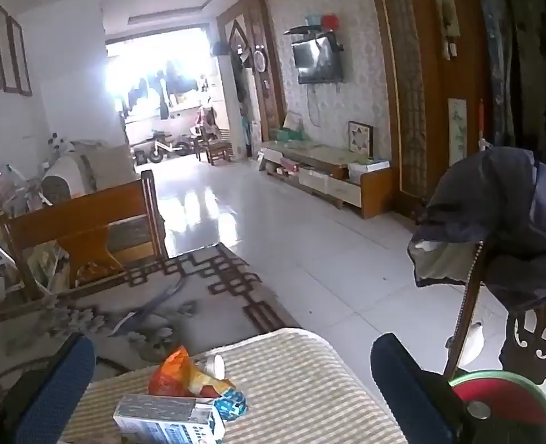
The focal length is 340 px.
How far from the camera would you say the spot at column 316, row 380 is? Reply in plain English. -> The spot at column 316, row 380 appears at a camera distance of 42 cm.
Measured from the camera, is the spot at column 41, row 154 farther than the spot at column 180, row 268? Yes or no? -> yes
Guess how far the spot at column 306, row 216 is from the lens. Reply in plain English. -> The spot at column 306, row 216 lies at roughly 292 cm from the camera.
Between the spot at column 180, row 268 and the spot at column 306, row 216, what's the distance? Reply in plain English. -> The estimated distance from the spot at column 306, row 216 to the spot at column 180, row 268 is 224 cm.
